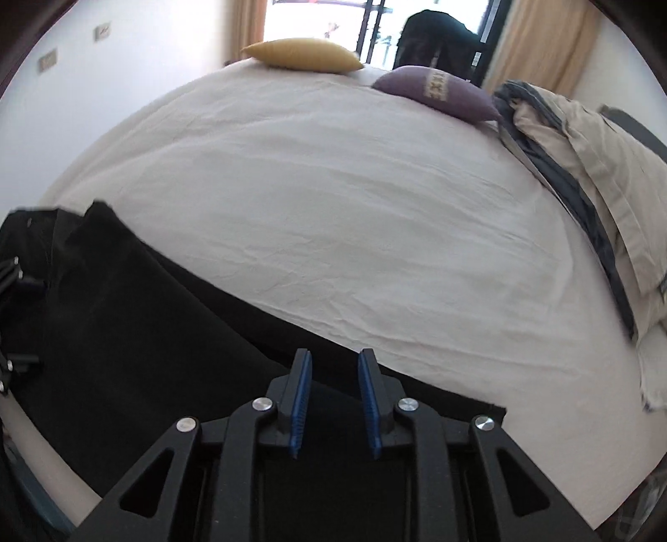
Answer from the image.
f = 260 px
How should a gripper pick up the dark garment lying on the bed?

Pinch a raised fold or an edge of the fabric firmly and lift it slowly so it doesn't drag or bunch up.

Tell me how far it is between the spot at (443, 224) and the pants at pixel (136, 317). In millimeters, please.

350 mm.

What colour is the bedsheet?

The bedsheet is white.

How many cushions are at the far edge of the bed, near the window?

Two cushions

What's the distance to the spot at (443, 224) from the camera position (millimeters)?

315 mm.

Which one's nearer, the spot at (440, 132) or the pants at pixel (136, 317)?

The pants at pixel (136, 317).

